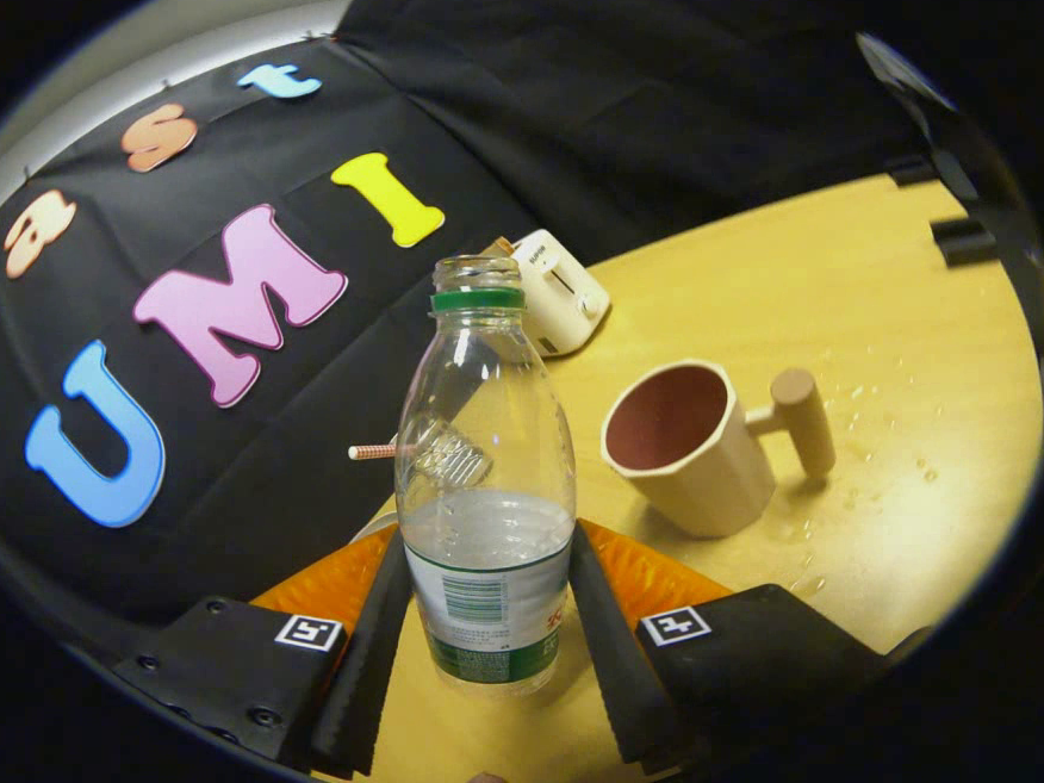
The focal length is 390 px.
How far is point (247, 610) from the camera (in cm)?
6.3
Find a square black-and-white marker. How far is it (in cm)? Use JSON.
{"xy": [306, 632], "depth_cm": 6.0}
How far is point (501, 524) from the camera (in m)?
0.103
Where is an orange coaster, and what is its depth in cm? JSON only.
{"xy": [329, 588], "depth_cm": 9.0}
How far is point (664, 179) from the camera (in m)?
0.769
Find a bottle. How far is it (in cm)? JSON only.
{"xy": [485, 461], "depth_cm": 10.5}
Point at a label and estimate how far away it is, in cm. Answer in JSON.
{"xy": [489, 621], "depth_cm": 10.1}
